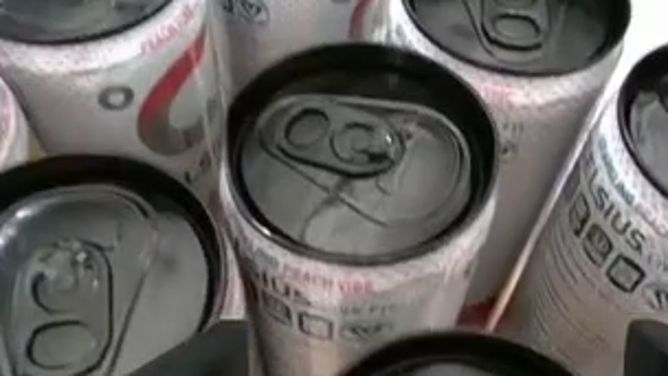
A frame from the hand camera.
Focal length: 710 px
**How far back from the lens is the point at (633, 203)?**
14.1 centimeters

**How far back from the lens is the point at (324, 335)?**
14.5 centimeters

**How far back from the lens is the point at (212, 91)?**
19.1 centimeters

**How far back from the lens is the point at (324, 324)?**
14.0 centimeters

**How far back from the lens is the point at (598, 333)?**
17.2 centimeters

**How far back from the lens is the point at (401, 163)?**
13.8 centimeters

